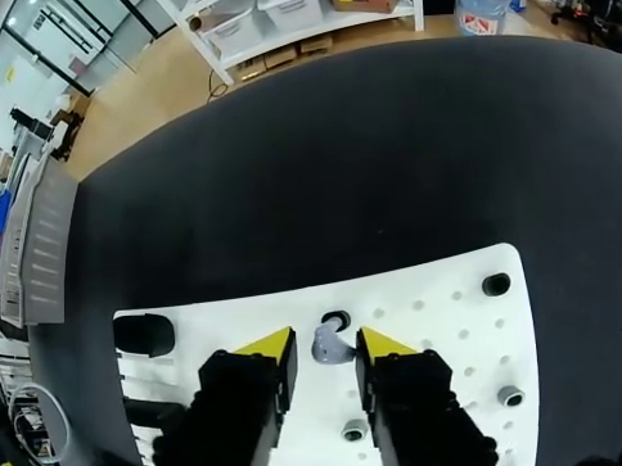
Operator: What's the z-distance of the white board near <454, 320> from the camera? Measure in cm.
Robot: 11.2
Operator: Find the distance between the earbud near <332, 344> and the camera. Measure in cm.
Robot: 9.2
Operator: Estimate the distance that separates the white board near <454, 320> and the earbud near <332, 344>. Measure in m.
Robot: 0.064
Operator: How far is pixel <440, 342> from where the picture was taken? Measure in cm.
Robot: 11.2
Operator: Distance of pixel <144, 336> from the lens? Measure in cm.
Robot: 14.1
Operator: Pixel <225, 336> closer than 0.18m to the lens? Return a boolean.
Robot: True
